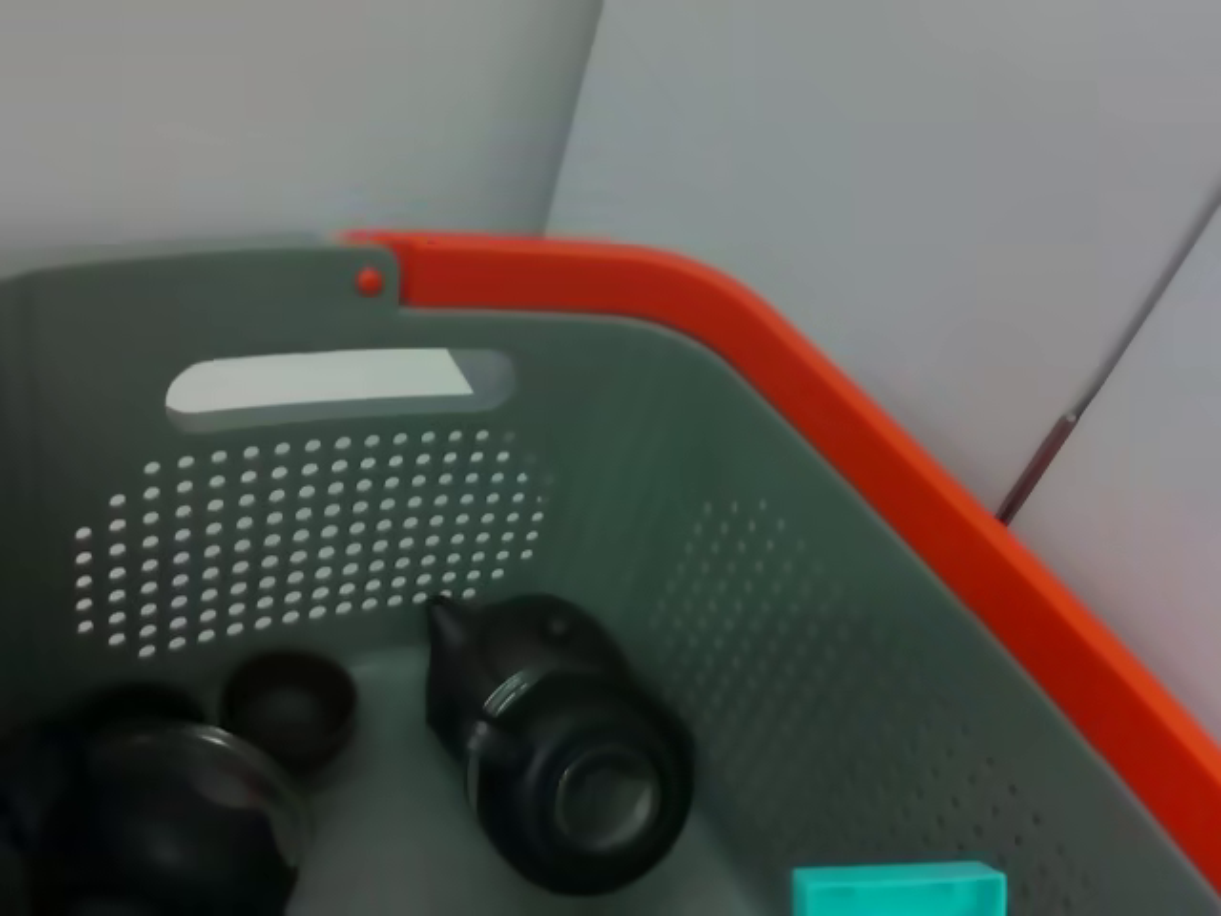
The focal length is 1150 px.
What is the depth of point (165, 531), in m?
0.368
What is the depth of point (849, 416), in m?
0.365
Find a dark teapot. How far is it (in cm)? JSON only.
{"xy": [556, 747], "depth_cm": 38.4}
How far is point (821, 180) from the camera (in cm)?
47.0
